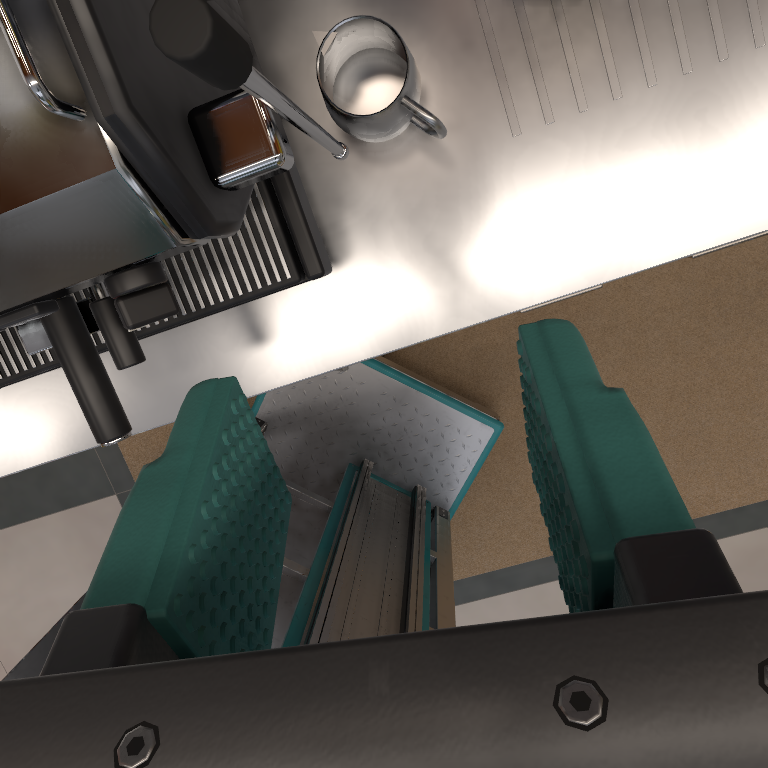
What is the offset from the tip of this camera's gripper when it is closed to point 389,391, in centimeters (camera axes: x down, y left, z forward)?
(1.0, -1.1, 133.0)

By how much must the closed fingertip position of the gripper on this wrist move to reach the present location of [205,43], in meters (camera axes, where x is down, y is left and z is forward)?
(-0.098, 0.049, 0.035)

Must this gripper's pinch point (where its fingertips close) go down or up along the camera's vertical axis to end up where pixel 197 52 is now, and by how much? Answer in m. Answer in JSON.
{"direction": "up", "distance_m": 0.096}

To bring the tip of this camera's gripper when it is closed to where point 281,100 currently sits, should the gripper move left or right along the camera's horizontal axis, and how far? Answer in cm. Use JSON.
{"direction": "left", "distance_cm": 4.4}

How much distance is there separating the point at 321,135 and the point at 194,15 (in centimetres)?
19.4

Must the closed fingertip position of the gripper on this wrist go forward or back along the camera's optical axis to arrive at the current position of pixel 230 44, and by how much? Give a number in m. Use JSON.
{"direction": "forward", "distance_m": 0.048}

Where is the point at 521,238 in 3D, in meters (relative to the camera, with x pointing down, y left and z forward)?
(-0.135, -0.127, 0.580)

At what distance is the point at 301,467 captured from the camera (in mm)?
1525

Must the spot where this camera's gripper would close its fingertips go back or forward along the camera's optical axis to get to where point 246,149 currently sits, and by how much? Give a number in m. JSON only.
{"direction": "forward", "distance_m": 0.170}

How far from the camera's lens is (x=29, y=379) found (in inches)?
25.72

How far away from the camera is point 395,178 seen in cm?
57.6

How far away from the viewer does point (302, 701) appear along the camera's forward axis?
0.06 metres

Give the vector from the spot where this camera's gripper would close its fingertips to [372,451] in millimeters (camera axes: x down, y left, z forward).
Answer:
(154, 29, 1369)

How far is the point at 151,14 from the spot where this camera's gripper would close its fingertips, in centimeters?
12.7

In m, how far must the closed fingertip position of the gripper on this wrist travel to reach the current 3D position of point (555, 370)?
0.04

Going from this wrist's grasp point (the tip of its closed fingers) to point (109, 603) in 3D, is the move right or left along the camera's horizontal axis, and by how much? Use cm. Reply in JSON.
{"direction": "left", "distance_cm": 3.9}

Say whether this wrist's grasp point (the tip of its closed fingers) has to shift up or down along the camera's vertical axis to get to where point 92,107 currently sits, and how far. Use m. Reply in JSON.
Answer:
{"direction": "up", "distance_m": 0.116}

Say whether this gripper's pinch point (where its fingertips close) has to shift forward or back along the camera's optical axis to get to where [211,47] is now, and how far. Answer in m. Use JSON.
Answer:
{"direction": "forward", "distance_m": 0.038}
